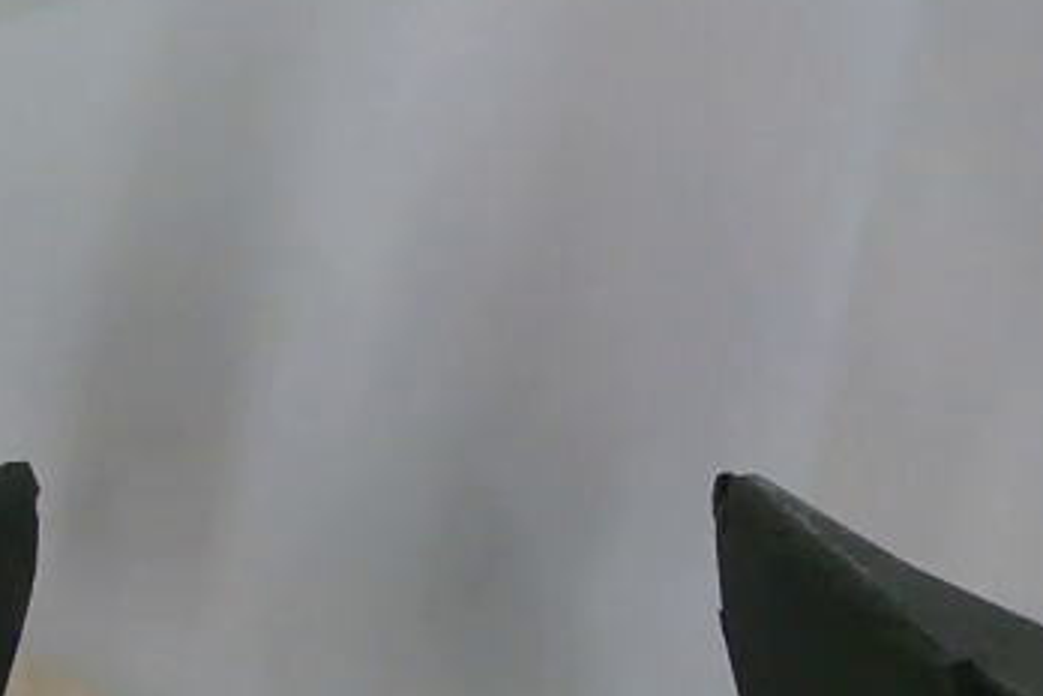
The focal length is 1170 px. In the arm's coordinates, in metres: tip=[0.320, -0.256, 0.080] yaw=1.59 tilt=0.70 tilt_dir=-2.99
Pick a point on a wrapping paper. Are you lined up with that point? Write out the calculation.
Wrapping paper: pixel (388, 76)
Spot straight below the gripper: (427, 383)
Offset right in the picture ≈ -0.007 m
Offset up in the picture ≈ 0.054 m
Picture right, in the arm's axes = (cos(yaw), sin(yaw)) = (cos(1.59), sin(1.59)) = (-0.019, 1.000)
Picture up, in the arm's axes = (-sin(yaw), cos(yaw)) = (-1.000, -0.019)
Move = offset right × picture right + offset up × picture up = -0.007 × (-0.019, 1.000) + 0.054 × (-1.000, -0.019) = (-0.054, -0.008) m
New position = tip + move = (0.320, -0.256) + (-0.054, -0.008) = (0.266, -0.264) m
Length of the move = √((-0.054)² + (-0.008)²) = 0.055 m
Lined up (within 0.02 m)? 0.055 ≥ 0.02, so no
